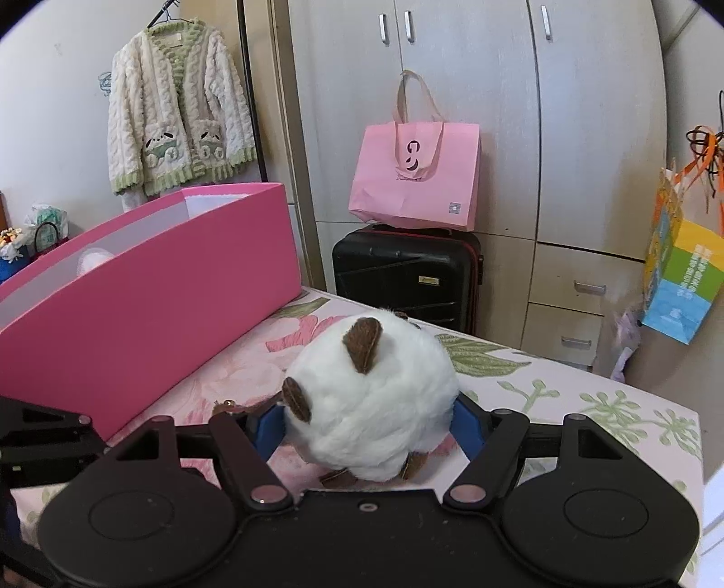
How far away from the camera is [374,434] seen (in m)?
0.11

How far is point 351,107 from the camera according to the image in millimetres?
825

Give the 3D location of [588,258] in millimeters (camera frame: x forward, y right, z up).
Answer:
(746, 590, 165)

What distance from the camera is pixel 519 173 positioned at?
0.73 meters

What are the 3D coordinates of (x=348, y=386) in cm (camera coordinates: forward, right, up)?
(11.1, -0.6, -2.2)

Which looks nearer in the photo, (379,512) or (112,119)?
(379,512)

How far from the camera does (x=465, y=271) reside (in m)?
0.73

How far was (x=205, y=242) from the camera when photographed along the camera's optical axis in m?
0.22

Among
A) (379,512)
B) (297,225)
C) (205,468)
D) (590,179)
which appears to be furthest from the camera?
(297,225)

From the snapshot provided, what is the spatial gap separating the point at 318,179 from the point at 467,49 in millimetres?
609

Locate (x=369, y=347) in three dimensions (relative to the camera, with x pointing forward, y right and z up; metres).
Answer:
(0.110, 0.001, -0.009)

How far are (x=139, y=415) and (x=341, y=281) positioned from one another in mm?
710

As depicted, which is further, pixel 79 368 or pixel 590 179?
pixel 590 179

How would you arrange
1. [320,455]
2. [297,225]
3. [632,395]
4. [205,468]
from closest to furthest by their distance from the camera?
[320,455] < [205,468] < [632,395] < [297,225]

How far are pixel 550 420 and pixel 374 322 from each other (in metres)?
0.14

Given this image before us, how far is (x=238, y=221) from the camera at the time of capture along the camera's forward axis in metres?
0.24

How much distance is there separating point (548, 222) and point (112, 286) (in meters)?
0.89

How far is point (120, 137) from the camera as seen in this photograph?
728 millimetres

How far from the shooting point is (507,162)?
726mm

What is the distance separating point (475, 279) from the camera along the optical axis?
786mm

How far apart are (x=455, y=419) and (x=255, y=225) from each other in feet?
0.70

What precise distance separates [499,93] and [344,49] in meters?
0.45

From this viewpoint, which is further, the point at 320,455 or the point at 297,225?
the point at 297,225
